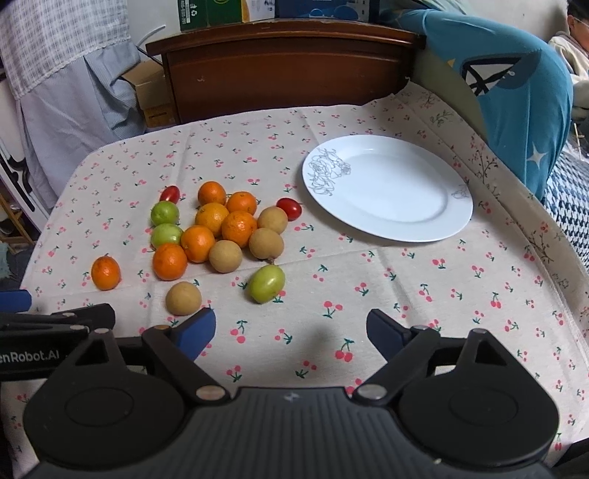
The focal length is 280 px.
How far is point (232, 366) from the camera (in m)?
0.176
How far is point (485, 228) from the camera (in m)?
0.253
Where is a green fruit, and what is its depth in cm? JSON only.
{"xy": [267, 282], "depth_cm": 20.3}
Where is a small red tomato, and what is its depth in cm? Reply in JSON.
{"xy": [293, 210], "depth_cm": 26.0}
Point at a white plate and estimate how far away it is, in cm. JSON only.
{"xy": [385, 186], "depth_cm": 29.8}
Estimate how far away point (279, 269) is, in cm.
20.9
